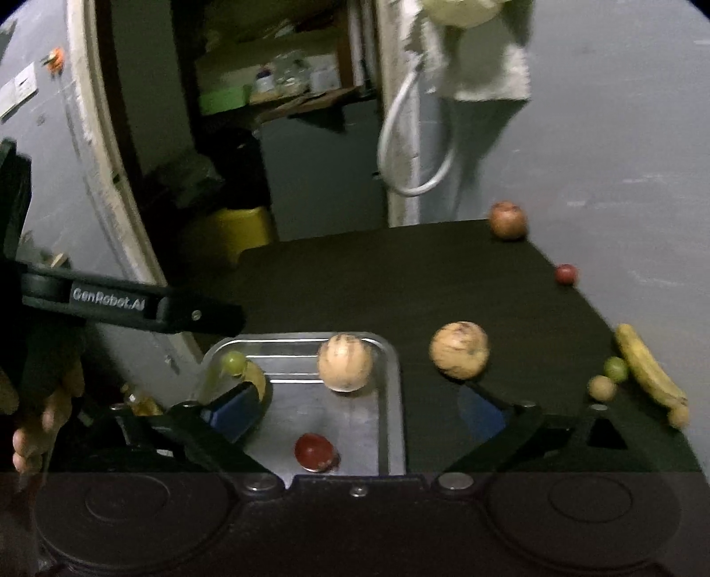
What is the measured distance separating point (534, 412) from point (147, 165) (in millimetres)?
1984

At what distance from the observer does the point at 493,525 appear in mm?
42

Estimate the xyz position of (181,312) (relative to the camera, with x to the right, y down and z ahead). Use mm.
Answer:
(-91, 4, 153)

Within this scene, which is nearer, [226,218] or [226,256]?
[226,218]

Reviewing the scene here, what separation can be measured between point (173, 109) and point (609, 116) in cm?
196.0

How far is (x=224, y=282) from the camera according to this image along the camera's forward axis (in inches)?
68.85

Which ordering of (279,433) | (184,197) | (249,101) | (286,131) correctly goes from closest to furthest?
(279,433) → (286,131) → (184,197) → (249,101)

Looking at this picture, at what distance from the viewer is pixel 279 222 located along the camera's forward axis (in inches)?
46.20

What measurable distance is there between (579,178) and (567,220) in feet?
0.224

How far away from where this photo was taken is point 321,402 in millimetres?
303

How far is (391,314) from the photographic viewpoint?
38.8cm

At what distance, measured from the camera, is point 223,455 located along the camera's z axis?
2.55 inches

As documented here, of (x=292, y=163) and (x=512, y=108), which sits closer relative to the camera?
(x=512, y=108)

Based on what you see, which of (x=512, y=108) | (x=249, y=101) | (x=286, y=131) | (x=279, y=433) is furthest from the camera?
(x=249, y=101)

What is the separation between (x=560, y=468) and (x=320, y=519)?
0.163ft

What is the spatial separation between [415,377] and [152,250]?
2.722ft

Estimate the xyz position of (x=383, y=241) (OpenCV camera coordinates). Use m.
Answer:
(0.038, -0.099, 0.517)

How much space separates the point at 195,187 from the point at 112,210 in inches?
33.99

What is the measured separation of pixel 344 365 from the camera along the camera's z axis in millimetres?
279

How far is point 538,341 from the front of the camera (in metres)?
0.337

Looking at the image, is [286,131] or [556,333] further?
[286,131]

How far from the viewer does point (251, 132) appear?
1.550m

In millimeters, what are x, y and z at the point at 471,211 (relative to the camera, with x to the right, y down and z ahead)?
(256, -210, 704)
